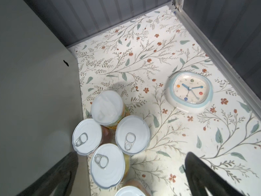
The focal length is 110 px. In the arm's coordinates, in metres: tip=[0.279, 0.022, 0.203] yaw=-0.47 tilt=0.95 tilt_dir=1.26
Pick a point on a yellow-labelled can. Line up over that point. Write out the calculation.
Yellow-labelled can: pixel (108, 165)
Going straight down, the gripper lands at: (147, 155)
Offset right in the picture ~ -0.076 m
Offset up in the picture ~ -0.015 m
Picture right, in the arm's axes = (cos(yaw), sin(yaw)) = (cos(-0.47), sin(-0.47)) = (0.892, -0.453)
Picture up, in the arm's axes = (-sin(yaw), cos(yaw)) = (0.453, 0.892)
Move = offset right * picture right + offset up * picture up = -0.076 * (0.892, -0.453) + (-0.015) * (0.453, 0.892) = (-0.075, 0.021) m
Target = tip + move = (0.279, 0.022) + (-0.075, 0.021) = (0.204, 0.043) m
Distance to move = sqrt((-0.075)**2 + 0.021**2) = 0.078 m
Lined up to begin with (within 0.02 m)? 0.078 >= 0.02, so no
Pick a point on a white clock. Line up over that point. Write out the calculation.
White clock: pixel (189, 91)
Going straight down, the gripper lands at: (147, 155)
Offset right in the picture ~ 0.117 m
Offset up in the picture ~ 0.132 m
Picture right, in the arm's axes = (cos(yaw), sin(yaw)) = (cos(-0.47), sin(-0.47)) = (0.892, -0.453)
Picture up, in the arm's axes = (-sin(yaw), cos(yaw)) = (0.453, 0.892)
Move = offset right * picture right + offset up * picture up = 0.117 * (0.892, -0.453) + 0.132 * (0.453, 0.892) = (0.164, 0.065) m
Target = tip + move = (0.279, 0.022) + (0.164, 0.065) = (0.443, 0.087) m
Distance to move = sqrt(0.164**2 + 0.065**2) = 0.176 m
Lined up to begin with (within 0.02 m)? 0.176 >= 0.02, so no
